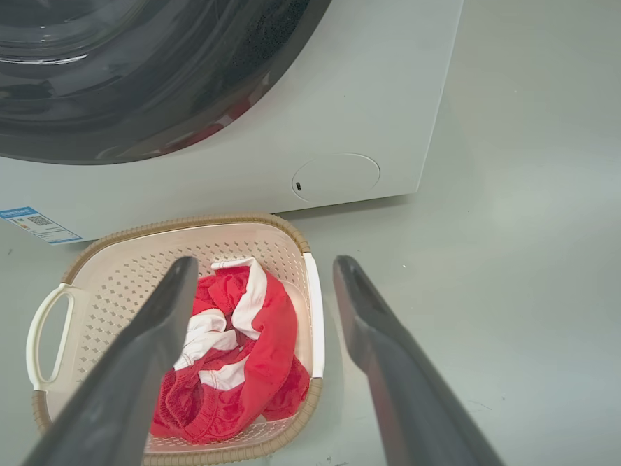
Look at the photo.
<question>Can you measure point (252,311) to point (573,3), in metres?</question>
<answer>Looks like 0.796 m.</answer>
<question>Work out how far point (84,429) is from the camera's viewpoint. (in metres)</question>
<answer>0.053 m, roughly.</answer>
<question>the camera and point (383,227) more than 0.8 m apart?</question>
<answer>no</answer>
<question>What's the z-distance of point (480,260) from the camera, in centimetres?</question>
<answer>It's about 44.9 cm away.</answer>
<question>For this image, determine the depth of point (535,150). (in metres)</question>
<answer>Around 0.520 m.</answer>
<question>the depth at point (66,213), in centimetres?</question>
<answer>About 45.7 cm from the camera.</answer>
